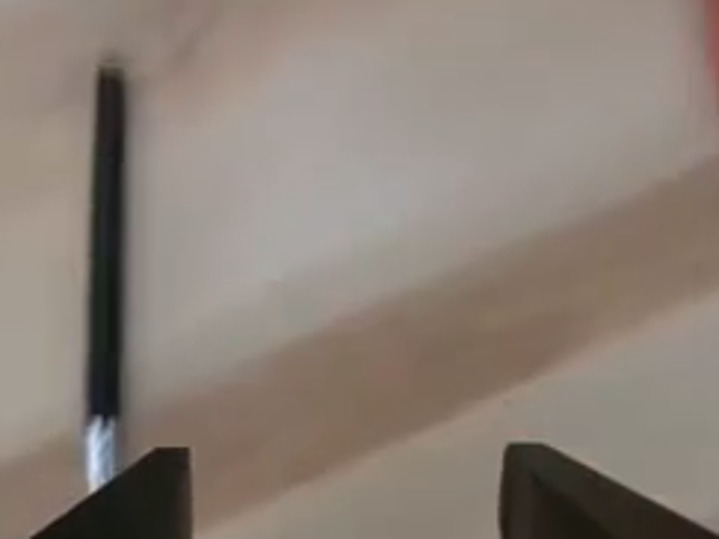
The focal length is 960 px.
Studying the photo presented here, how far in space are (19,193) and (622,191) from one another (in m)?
0.138

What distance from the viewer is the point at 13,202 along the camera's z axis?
8.66 inches

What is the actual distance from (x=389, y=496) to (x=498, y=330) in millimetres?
45

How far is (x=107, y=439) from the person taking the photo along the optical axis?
214 mm

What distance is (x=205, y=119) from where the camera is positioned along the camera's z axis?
0.221 meters

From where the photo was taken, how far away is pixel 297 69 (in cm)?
22.2

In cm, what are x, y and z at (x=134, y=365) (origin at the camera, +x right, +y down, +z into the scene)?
(-5.2, 2.2, 21.7)

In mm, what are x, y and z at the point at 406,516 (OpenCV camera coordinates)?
(10, 56, 214)

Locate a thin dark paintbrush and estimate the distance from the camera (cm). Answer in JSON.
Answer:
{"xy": [107, 229], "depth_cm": 21.8}

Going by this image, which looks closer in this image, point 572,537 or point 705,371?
point 572,537

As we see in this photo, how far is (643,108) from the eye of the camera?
221 millimetres

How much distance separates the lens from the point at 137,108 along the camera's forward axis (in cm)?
22.2

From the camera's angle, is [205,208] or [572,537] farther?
[205,208]

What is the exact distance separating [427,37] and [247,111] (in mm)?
44

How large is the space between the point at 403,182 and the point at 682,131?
62 millimetres

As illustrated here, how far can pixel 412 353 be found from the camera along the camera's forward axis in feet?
0.713

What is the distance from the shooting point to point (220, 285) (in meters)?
0.218
